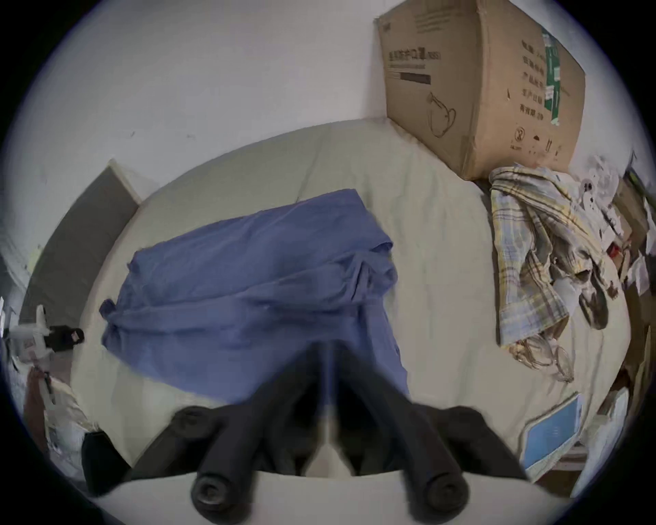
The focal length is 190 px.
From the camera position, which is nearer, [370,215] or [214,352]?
[214,352]

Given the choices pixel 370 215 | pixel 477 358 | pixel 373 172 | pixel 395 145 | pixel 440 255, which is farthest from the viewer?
pixel 395 145

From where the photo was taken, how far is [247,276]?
27.2 centimetres

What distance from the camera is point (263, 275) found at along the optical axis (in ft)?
0.882

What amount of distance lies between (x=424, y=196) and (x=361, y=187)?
0.128 meters

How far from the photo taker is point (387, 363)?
180mm

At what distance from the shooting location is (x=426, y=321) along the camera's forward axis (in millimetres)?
204

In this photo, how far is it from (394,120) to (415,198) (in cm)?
59.4

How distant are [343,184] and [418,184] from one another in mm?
158

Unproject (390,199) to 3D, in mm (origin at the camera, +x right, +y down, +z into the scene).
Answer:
(116, -118, 337)

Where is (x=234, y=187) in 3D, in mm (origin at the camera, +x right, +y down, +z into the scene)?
(-267, -216, 486)

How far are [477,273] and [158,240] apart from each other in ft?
2.423

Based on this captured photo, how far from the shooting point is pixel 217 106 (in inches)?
23.16

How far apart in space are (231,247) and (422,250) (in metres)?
0.309

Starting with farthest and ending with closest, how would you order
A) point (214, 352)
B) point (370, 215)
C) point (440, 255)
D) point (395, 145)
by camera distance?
point (395, 145), point (370, 215), point (440, 255), point (214, 352)

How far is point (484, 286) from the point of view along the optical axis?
21.1 centimetres

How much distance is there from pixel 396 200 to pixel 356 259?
0.161 metres

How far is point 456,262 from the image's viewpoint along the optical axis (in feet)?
0.788

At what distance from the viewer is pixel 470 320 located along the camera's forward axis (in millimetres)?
191

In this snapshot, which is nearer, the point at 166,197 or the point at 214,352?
the point at 214,352

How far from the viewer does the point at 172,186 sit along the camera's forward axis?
2.334 ft

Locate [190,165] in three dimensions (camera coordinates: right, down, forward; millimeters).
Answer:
(-733, -517, 783)
